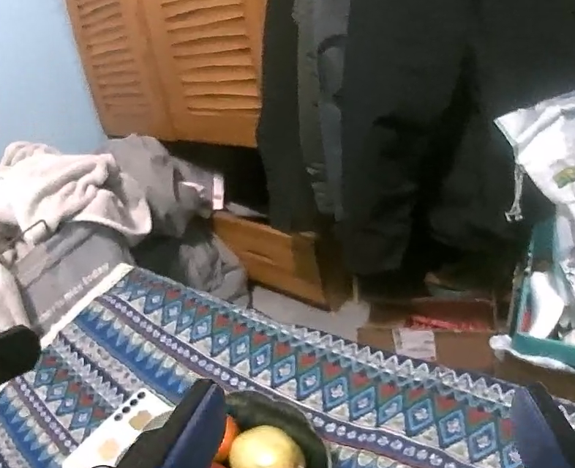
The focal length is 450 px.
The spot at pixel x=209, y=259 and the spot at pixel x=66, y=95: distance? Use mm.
665
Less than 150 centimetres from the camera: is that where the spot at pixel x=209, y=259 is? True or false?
true
